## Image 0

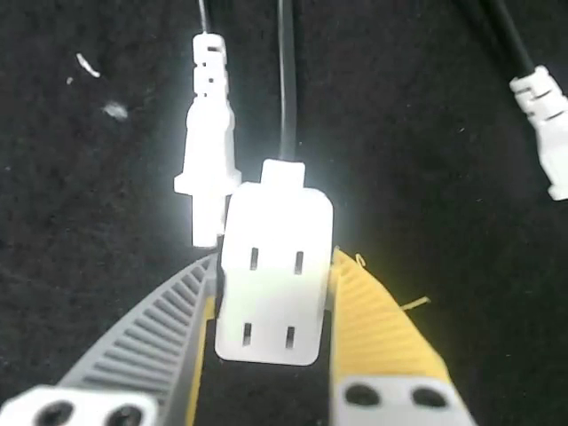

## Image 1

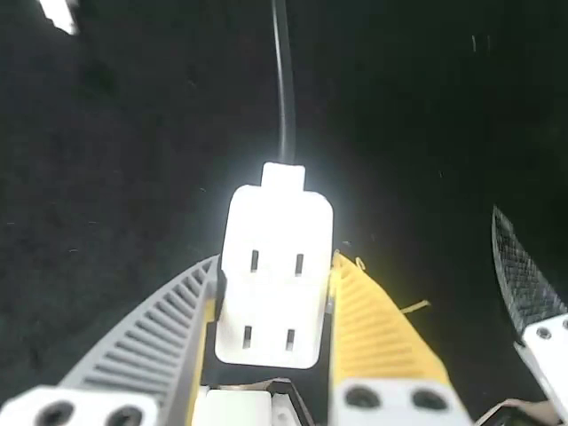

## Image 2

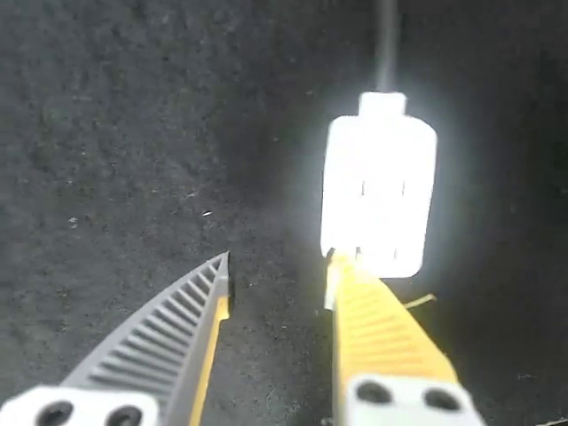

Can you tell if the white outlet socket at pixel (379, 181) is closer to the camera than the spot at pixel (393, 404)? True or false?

False.

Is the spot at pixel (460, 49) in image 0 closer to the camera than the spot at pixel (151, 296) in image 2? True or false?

True.

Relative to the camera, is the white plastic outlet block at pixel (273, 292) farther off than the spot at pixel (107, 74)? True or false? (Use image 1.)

False.

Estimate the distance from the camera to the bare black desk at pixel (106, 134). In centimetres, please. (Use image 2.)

Around 13 centimeters.

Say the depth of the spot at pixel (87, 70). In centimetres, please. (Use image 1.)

Around 22 centimeters.

